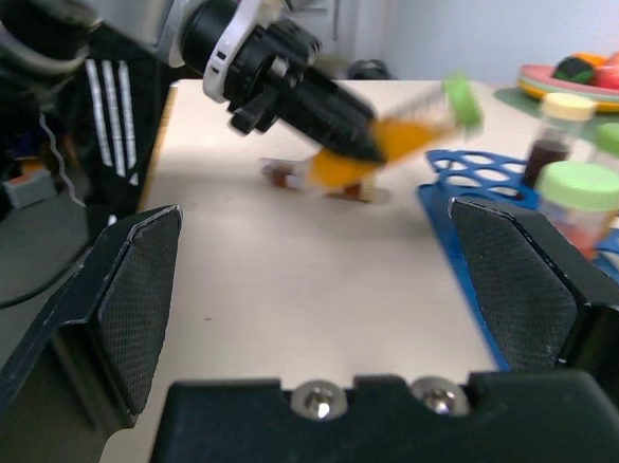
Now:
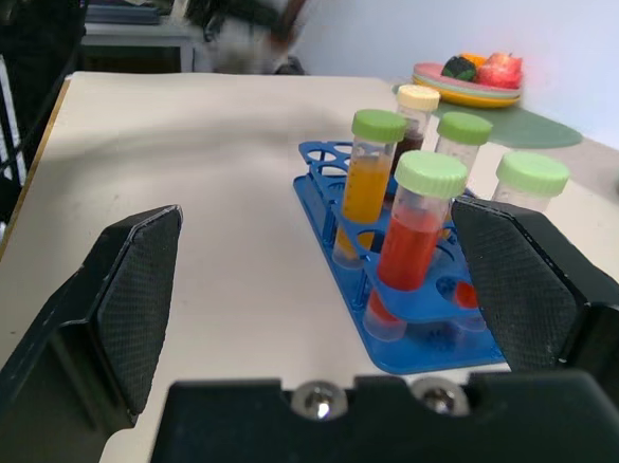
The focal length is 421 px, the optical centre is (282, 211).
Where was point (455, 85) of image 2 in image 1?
[568, 88]
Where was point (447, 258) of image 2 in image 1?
hidden
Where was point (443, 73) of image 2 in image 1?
[555, 75]
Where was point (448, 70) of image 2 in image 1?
[560, 72]
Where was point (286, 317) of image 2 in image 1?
[403, 328]
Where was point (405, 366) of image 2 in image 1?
hidden
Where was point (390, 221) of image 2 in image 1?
hidden
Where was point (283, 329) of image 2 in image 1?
[401, 339]
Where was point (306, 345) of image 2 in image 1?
[426, 358]
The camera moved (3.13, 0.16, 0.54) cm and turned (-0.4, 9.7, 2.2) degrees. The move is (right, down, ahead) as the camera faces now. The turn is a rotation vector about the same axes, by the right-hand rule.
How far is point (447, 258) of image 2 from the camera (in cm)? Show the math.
In image 1: hidden, so can't triangulate
Depth ≈ 26.0 cm
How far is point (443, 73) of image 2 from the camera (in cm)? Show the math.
In image 1: (555, 75)
Lens distortion: small
Corrected for the turn = (555, 75) rotated by (0.4, -9.7, -2.2) degrees = (459, 75)
Shift in x = 459 - 443 = 16 px
Pixels from centre = 459 - 282 = 177 px
Depth = (focal length * move right - pixels from centre * move ahead) / shift = (421 * 3.13 - 177 * 0.54) / 16 = (1317.73 - 95.58) / 16 = 1222.15 / 16 = 76.4 cm
